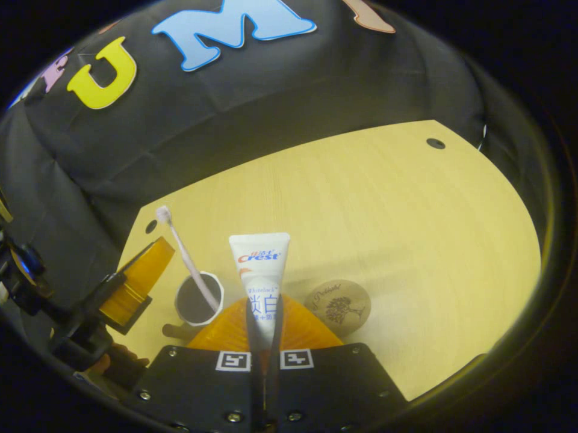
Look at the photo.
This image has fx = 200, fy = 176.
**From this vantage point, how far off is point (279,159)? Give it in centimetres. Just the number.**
49.7

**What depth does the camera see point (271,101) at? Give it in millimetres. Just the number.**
401

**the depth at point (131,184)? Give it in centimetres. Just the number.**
53.1

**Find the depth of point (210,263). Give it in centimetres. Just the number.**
33.9

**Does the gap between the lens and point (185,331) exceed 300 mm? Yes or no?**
no

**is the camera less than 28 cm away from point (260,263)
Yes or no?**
yes

